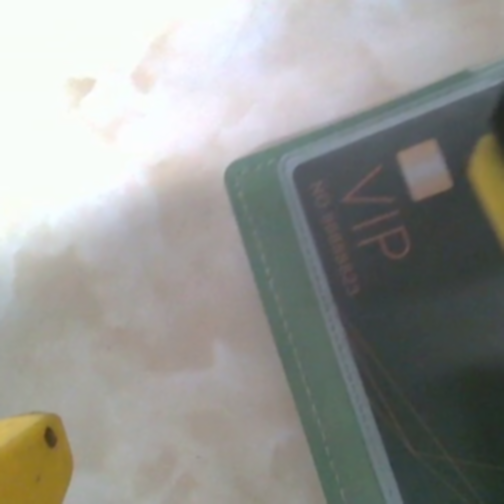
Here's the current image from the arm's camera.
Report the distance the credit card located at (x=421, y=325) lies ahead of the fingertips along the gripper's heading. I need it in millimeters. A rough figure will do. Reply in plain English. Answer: The credit card located at (x=421, y=325) lies ahead of the gripper tips, along the gripper axis, by 21 mm.
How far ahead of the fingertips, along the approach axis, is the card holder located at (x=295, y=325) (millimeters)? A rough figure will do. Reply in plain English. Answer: Moving straight along its axis, the tool tip reaches the level of the card holder located at (x=295, y=325) after 26 mm.
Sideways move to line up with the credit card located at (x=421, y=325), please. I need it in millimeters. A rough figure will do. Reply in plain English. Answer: The side-to-side move that centers the gripper on the credit card located at (x=421, y=325) is 16 mm right.
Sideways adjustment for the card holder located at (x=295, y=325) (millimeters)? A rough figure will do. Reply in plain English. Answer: The left/right gap between the gripper fingers and the card holder located at (x=295, y=325) measures 9 mm left.
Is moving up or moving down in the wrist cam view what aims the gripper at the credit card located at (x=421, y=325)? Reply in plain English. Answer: For pointing at the credit card located at (x=421, y=325), the required shift in the wrist image is up.
